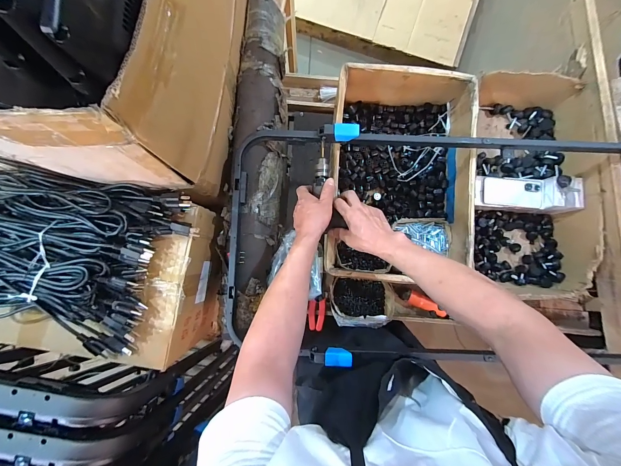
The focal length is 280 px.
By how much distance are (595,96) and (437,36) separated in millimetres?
1102

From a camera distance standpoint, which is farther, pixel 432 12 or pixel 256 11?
pixel 432 12

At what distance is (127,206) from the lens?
519mm

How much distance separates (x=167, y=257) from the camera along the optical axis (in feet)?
1.902

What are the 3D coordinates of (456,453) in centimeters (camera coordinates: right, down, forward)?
(13.7, 20.7, 26.0)

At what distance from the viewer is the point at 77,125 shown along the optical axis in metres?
0.324

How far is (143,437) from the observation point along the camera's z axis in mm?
534

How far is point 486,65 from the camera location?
61.90 inches

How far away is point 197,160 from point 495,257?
0.830m

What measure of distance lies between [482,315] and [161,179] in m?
0.575

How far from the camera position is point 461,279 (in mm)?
435

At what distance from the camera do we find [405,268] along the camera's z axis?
506mm

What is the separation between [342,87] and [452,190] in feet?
1.331

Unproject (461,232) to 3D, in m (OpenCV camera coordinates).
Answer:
(0.381, -0.002, 0.701)

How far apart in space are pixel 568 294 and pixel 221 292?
0.847 m

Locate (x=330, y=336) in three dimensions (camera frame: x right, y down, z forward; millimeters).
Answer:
(57, 298, 794)

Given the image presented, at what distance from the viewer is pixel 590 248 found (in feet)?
2.343

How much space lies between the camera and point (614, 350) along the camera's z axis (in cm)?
70.5

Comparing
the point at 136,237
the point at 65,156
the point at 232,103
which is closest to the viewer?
the point at 65,156

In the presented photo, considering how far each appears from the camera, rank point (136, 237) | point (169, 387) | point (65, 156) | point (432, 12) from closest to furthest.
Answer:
point (65, 156) < point (136, 237) < point (169, 387) < point (432, 12)

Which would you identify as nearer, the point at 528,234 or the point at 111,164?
the point at 111,164

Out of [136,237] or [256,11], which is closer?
[136,237]

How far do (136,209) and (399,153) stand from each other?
0.697 m
